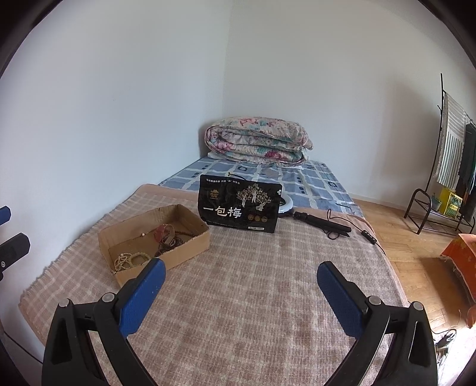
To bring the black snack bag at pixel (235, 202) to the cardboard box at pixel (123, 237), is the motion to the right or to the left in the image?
Left

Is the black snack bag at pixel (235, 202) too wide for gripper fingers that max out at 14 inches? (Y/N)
N

